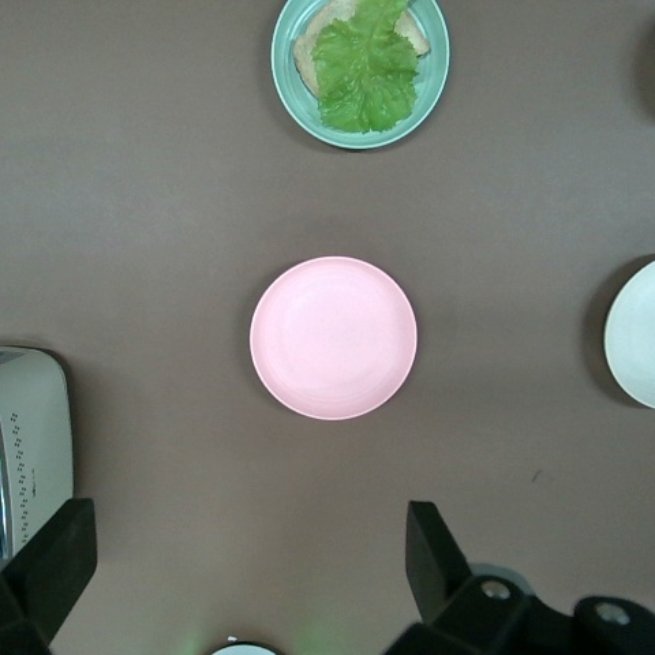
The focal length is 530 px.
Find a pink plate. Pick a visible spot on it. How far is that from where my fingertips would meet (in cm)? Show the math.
Where the fingertips would meet: at (250, 533), depth ≈ 16.4 cm
Pink plate: at (333, 337), depth ≈ 65.5 cm
Forward = object depth - fingertip depth = 65.5 - 16.4 = 49.1 cm
Right of the fingertips ≈ 7.2 cm
Down from the fingertips ≈ -5.7 cm
Distance = √(forward² + right² + down²) = √(49.1² + 7.2² + (-5.7)²) = 50.0 cm
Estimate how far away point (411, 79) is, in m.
0.595
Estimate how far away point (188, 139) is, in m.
0.620
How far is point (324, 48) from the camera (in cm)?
58.1
